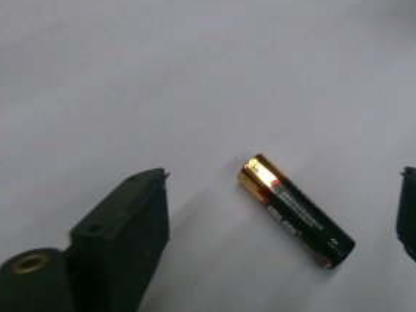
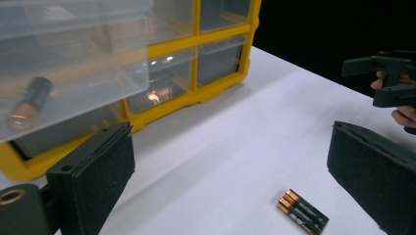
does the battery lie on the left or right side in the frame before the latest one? right
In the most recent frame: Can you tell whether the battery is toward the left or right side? left
